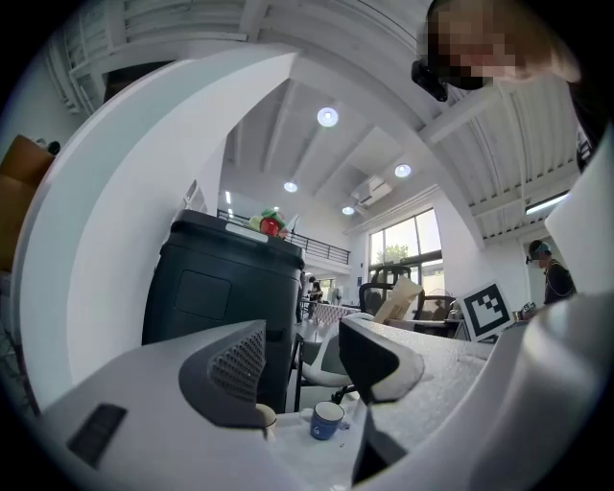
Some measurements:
Q: What distance separates the packet at (399, 298) from the camera (feet)?
A: 0.7 ft
Q: The spot at pixel (300, 220) is less than 30 ft from camera, true? Answer yes or no.
A: yes
Q: Taking depth into account, what's the distance between the packet at (399, 298) and the spot at pixel (300, 220) (feet)?
A: 21.1 ft
Q: From the camera's point of view, is the spot at pixel (408, 358) more than 0.27 ft away? Answer yes or no.
A: no
Q: please estimate depth for the spot at pixel (317, 262)
Report lengths in feet.
A: 21.5 ft
Q: The spot at pixel (322, 179) is how far from the spot at pixel (317, 262) (feet)?
A: 11.9 ft
